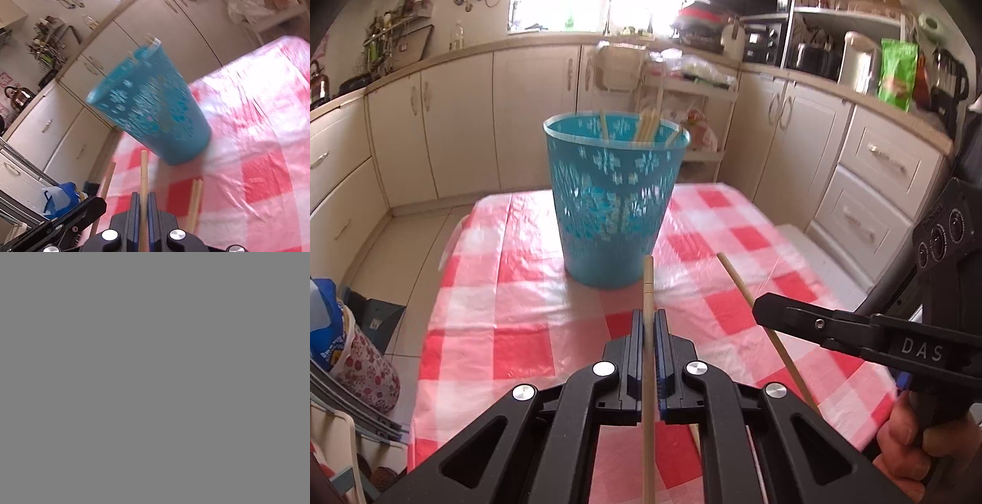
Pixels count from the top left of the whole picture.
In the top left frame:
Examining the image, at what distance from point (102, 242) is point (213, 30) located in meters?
1.19

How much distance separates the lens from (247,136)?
231 mm

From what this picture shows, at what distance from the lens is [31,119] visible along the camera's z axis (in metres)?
1.16

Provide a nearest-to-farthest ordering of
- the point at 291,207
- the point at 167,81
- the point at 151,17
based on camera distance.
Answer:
the point at 291,207, the point at 167,81, the point at 151,17

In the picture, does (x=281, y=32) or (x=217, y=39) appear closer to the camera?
(x=281, y=32)

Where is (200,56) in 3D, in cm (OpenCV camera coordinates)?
(29.3, -45.2, 114.3)

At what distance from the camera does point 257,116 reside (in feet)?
0.79

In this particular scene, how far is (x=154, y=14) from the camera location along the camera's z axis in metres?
1.01

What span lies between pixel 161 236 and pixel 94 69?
4.689ft

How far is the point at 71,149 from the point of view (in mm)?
1336

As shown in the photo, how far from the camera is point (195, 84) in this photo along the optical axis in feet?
1.42

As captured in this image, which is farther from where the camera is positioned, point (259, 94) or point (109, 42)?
point (109, 42)

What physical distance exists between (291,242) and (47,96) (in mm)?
1612

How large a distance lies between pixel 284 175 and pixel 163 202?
6.43 inches

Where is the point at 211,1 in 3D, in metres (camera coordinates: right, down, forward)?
(0.331, -0.726, 0.880)

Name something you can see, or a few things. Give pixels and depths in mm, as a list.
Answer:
- basket [152, 113]: 226 mm
- kettle [18, 94]: 1367 mm

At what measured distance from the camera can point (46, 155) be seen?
1.16 meters

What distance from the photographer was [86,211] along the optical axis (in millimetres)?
136
